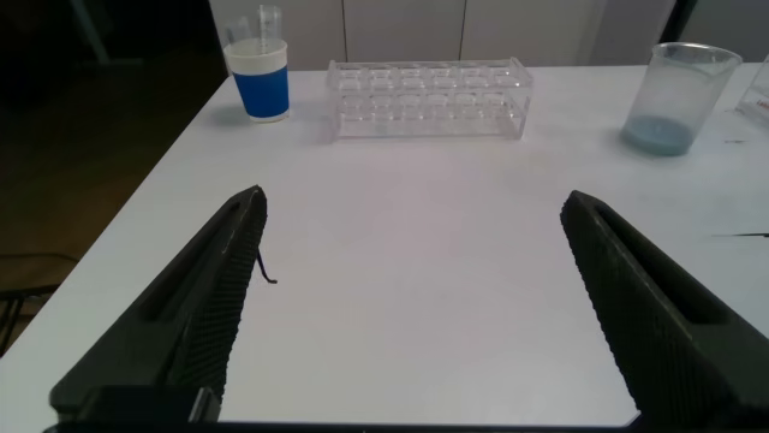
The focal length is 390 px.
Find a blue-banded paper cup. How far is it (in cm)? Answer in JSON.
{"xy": [257, 64], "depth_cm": 46.9}
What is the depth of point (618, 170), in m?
0.42
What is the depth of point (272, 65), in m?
0.48
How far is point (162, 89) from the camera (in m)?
2.48
